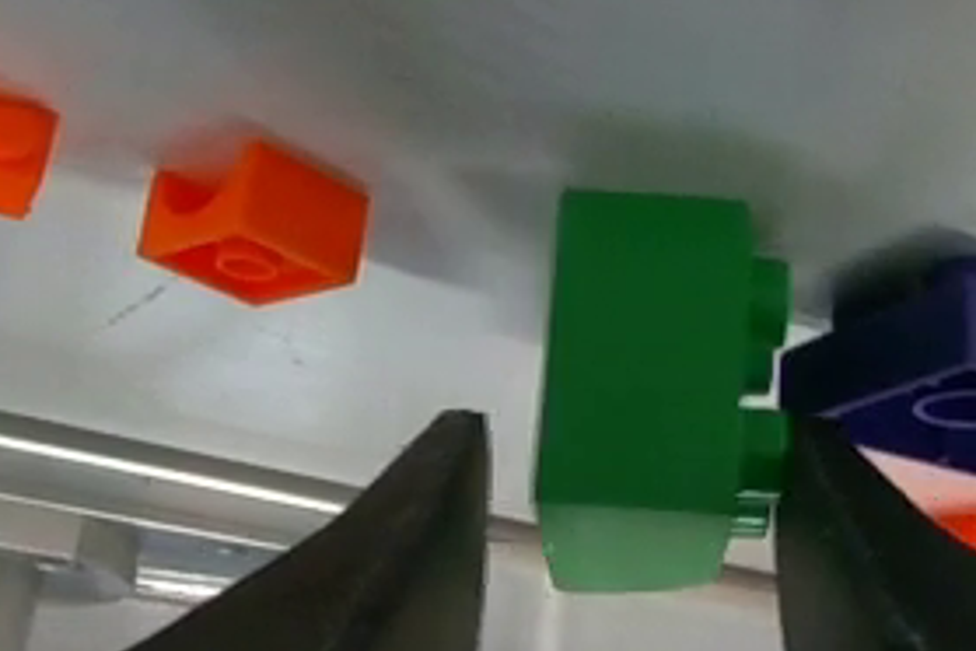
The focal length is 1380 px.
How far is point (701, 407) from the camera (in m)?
0.130
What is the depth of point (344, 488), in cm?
25.8
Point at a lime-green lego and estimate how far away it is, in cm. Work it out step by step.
Pixel: (669, 309)
Endpoints: (544, 388), (743, 398)
Apparent size = √((743 − 544)² + (398 − 388)²) = 199 px
Actual size ≈ 1.9 cm
Depth = focal length × actual size / apparent size = 1380 × 1.9 / 199 = 13.2 cm
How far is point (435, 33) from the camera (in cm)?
11.1
